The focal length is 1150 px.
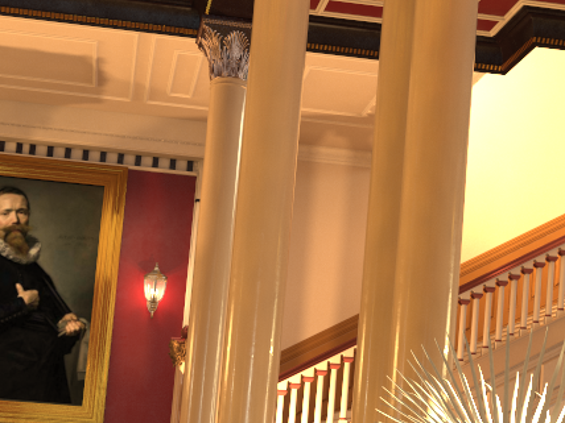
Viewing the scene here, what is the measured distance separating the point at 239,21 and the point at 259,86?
11.0 ft

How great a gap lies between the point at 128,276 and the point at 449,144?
9.09 metres

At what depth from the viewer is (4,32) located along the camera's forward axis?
12.3 m

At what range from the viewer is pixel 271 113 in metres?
7.10

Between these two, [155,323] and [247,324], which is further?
[155,323]

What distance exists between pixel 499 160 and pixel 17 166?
6584 mm

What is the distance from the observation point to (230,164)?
10302mm

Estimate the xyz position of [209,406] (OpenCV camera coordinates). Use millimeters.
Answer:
(-602, 1698, 9836)

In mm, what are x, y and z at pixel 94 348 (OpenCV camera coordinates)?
(-2374, 1765, 14578)

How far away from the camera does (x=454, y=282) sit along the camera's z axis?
625 cm

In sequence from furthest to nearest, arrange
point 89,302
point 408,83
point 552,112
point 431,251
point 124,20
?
1. point 552,112
2. point 89,302
3. point 124,20
4. point 408,83
5. point 431,251

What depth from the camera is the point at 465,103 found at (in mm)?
6452

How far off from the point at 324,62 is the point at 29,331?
5.14 m

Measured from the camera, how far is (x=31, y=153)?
15.0 metres

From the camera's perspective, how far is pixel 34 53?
42.4 feet

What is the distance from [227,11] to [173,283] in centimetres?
546

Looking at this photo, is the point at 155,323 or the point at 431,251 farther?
the point at 155,323

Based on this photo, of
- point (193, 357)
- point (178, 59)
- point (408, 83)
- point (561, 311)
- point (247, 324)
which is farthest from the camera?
point (178, 59)

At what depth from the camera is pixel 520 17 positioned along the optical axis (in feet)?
35.0

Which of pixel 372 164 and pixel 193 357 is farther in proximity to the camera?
pixel 193 357

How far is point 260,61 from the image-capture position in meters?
7.20

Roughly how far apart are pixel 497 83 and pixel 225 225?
7.46m

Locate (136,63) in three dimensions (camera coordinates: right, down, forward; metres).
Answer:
(-1.64, -1.62, 13.03)
